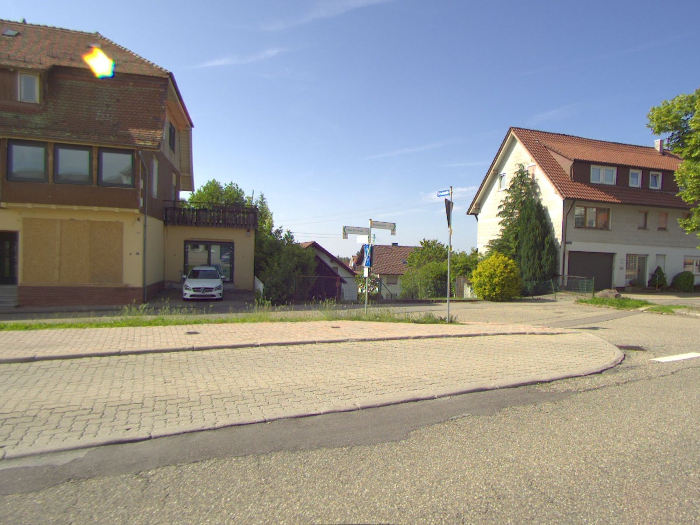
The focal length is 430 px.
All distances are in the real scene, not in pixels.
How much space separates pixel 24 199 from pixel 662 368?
21785 millimetres

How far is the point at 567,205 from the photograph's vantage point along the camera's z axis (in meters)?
26.7

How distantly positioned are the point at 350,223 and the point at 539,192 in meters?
20.5

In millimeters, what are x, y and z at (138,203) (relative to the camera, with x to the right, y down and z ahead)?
(-9168, -2450, 18835)

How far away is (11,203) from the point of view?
59.6ft

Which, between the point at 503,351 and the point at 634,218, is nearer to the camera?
the point at 503,351

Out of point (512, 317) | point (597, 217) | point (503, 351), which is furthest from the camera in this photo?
point (597, 217)

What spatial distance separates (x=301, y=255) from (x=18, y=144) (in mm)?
12875

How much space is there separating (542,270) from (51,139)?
1039 inches

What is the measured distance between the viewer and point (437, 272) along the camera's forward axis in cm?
4039

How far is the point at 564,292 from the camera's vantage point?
25.2 meters

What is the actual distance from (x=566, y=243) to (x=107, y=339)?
87.1 feet

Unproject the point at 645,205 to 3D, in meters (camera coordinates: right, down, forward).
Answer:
(19.85, -3.69, 28.53)

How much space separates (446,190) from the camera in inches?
476

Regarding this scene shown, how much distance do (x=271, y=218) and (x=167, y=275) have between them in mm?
10533

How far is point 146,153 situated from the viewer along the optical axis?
65.7ft

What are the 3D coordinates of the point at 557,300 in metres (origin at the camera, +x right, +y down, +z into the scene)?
(10.52, 1.84, 21.61)

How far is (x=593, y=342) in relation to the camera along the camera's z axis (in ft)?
29.3

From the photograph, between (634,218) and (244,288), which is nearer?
(244,288)

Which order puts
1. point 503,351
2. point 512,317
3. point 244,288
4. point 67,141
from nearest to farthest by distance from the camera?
1. point 503,351
2. point 512,317
3. point 67,141
4. point 244,288

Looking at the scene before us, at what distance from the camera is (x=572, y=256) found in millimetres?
27276

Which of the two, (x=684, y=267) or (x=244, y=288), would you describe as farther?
(x=684, y=267)

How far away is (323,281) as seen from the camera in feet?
103
